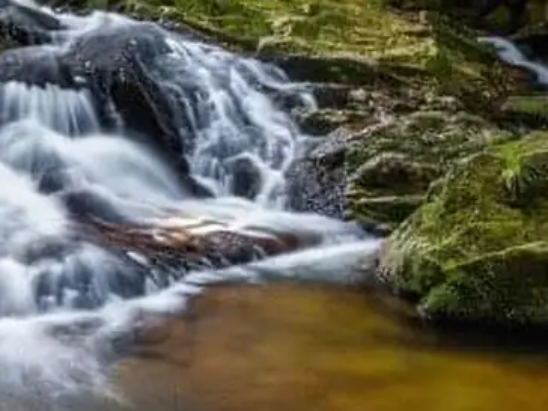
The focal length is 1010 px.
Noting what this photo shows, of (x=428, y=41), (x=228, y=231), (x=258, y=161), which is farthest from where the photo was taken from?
(x=428, y=41)

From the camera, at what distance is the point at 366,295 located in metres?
8.03

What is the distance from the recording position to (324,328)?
7.26 meters

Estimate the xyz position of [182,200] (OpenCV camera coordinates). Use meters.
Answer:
(-0.95, -0.05, 10.44)

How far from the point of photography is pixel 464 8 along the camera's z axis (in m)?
15.8

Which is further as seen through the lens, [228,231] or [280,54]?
[280,54]

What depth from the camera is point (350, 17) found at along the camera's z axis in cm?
1393

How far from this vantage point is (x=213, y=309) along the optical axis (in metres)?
7.54

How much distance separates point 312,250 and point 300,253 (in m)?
0.15

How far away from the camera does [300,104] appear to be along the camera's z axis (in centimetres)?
1195

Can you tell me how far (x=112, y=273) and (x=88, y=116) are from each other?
150 inches

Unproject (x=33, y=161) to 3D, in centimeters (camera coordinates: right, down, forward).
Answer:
(-249, -45, 1025)

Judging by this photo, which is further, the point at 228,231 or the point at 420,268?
the point at 228,231

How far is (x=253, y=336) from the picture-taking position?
705 cm

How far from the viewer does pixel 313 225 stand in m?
9.81

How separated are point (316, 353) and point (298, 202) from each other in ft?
12.1

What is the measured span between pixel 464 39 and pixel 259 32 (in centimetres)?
291

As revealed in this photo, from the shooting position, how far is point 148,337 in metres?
6.99

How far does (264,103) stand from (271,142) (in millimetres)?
805

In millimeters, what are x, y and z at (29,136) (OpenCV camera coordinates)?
(-2636, -746, 10625)

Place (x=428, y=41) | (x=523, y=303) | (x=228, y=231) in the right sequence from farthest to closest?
(x=428, y=41), (x=228, y=231), (x=523, y=303)

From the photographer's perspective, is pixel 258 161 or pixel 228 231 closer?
pixel 228 231

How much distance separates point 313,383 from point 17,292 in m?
2.55
